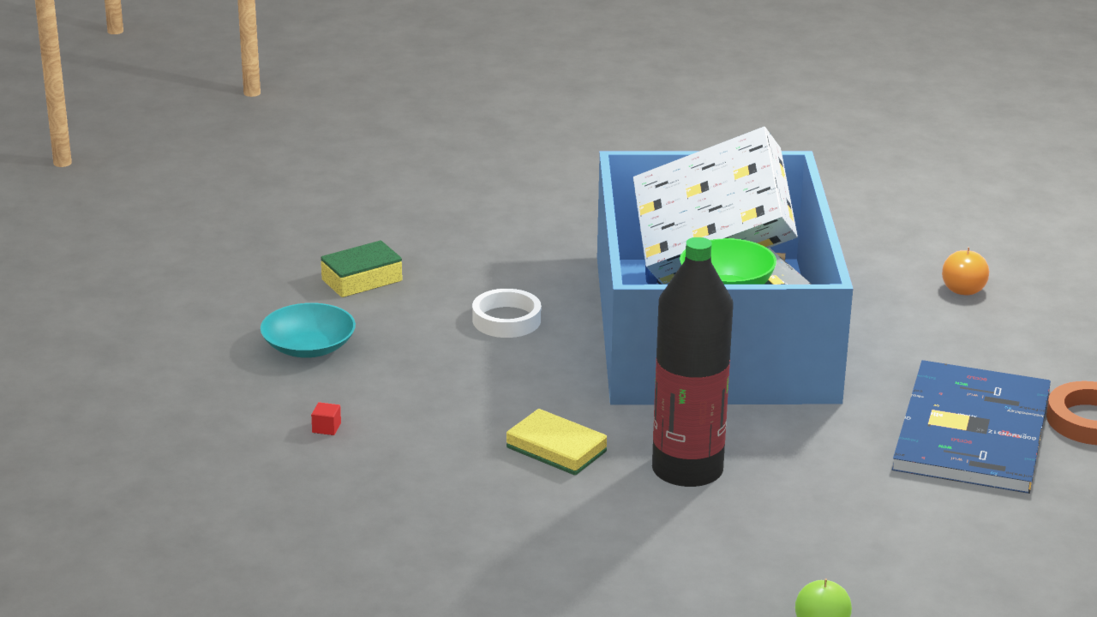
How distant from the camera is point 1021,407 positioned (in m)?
2.766

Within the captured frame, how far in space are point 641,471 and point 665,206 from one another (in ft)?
1.471

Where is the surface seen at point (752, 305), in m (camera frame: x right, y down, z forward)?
(0.255, -0.004, 2.727)

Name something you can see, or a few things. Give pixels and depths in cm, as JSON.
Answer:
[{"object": "sponge", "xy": [361, 268], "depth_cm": 302.7}, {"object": "bottle", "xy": [692, 372], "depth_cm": 255.4}]

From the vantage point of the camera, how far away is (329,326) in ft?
9.655

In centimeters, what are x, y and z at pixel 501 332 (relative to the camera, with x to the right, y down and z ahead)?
(-6.3, 3.3, 293.7)

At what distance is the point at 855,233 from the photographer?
3216 millimetres

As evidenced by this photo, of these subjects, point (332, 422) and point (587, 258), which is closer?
point (332, 422)

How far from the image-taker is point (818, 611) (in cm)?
235.3

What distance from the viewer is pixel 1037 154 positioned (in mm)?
3458

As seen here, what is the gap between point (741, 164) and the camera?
9.598 ft

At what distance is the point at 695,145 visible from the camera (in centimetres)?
347.6

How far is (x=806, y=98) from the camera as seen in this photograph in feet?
11.946

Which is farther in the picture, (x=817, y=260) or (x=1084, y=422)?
(x=817, y=260)

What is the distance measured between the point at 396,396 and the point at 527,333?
233 millimetres

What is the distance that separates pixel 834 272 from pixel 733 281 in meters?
0.137

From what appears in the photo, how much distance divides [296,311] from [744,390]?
623mm

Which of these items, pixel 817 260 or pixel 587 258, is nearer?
pixel 817 260
